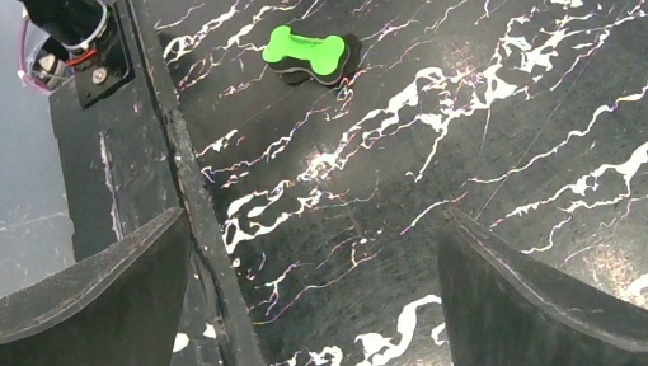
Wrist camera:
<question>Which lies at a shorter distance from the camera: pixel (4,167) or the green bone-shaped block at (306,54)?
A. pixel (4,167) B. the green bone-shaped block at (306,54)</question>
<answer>B.</answer>
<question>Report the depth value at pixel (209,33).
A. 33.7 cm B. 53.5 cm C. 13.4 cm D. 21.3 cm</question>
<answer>B.</answer>
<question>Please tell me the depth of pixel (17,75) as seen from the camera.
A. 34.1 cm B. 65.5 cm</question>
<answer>B.</answer>
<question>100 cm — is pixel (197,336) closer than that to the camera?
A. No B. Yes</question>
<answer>B.</answer>
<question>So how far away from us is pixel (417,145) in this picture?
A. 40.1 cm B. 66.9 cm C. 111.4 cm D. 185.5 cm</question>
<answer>A.</answer>
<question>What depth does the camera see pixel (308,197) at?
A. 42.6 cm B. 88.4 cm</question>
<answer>A.</answer>
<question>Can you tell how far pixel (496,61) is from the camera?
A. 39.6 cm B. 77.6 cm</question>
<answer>A.</answer>
